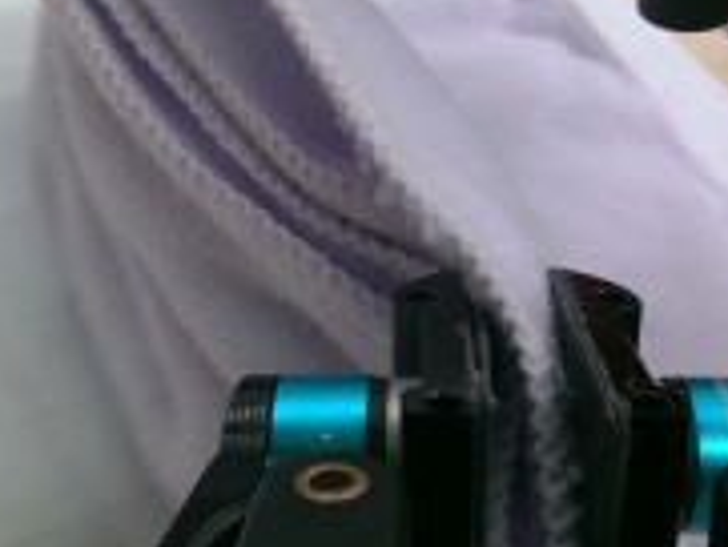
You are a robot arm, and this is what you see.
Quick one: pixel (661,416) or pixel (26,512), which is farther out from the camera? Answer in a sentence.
It would be pixel (26,512).
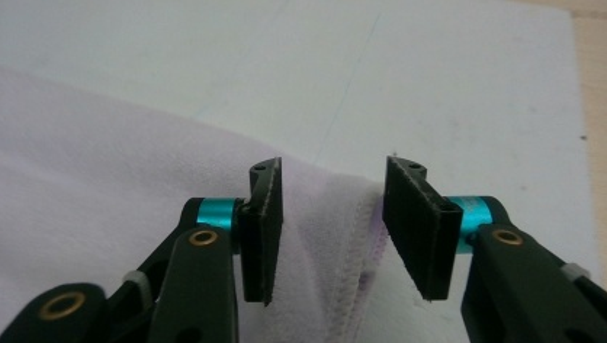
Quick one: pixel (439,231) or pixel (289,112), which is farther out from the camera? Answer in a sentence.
It would be pixel (289,112).
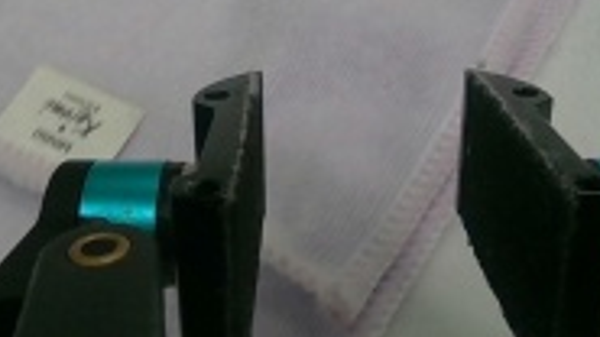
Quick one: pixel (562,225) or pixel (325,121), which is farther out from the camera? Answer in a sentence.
It would be pixel (325,121).
